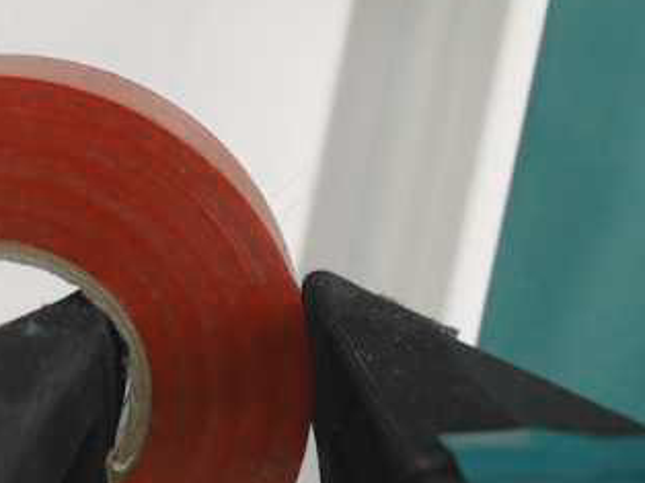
Prompt: I'd like the distance from the camera to pixel (465, 114). Tell me briefly.
Response: 12.3 in from the camera.

Prompt: Estimate the distance from the camera to pixel (524, 194). Tell me briefly.
Response: Its depth is about 13.7 in.

Prompt: depth of pixel (637, 383)
Tell me briefly.
Response: 13.8 in from the camera.

Prompt: When you look at this photo, can you tell me which of the two, pixel (72, 181) or pixel (31, 282), is positioned farther away from the camera that took it? Tell me briefly.
Response: That would be pixel (31, 282).

Prompt: Is pixel (364, 7) more distant from the camera than 5 in?
Response: Yep

Prompt: Where along the depth axis is pixel (489, 103), counting from the camera? Tell me briefly.
Response: Depth: 12.0 in.

